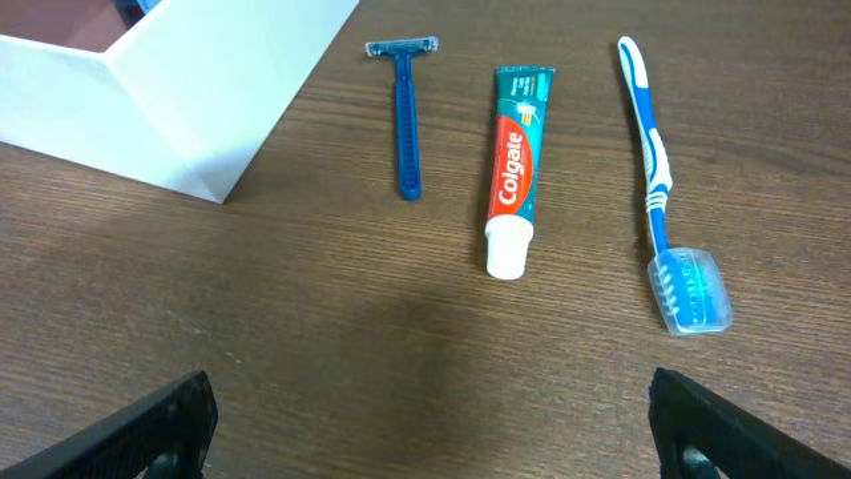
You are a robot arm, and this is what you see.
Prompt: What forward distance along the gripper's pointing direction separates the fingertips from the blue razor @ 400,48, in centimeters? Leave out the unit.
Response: 23.4

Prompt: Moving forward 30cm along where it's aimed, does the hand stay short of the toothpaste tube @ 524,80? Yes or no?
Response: No.

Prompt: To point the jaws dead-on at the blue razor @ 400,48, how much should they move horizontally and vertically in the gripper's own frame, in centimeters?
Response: left 1.5; up 6.7

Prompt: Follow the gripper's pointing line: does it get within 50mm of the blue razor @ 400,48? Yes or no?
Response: No.

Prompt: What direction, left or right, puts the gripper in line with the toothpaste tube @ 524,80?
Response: right

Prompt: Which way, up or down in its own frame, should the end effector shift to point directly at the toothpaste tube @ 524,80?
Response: up

